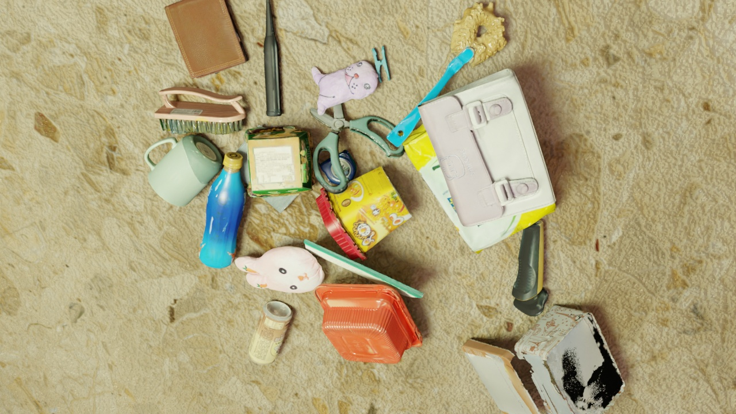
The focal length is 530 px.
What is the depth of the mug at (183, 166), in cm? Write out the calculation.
Opposite edges: (206, 138), (155, 192)
True size across the view ≈ 12.8 cm
Size in the image = √((206 - 155)² + (192 - 138)²) = 74 px
Depth = focal length · true size / size in the image = 530 · 12.8 / 74 = 91.7 cm
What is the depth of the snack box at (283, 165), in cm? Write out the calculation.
Opposite edges: (280, 126), (280, 195)
True size across the view ≈ 11.0 cm
Size in the image = 195 - 126 = 69 px
Depth = focal length · true size / size in the image = 530 · 11.0 / 69 = 84.5 cm
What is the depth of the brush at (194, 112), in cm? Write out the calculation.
Opposite edges: (154, 113), (245, 113)
True size across the view ≈ 15.3 cm
Size in the image = 245 - 154 = 91 px
Depth = focal length · true size / size in the image = 530 · 15.3 / 91 = 89.1 cm
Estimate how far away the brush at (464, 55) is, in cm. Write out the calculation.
Opposite edges: (387, 136), (502, 23)
True size across the view ≈ 24.7 cm
Size in the image = √((502 - 387)² + (136 - 23)²) = 161 px
Depth = focal length · true size / size in the image = 530 · 24.7 / 161 = 81.3 cm
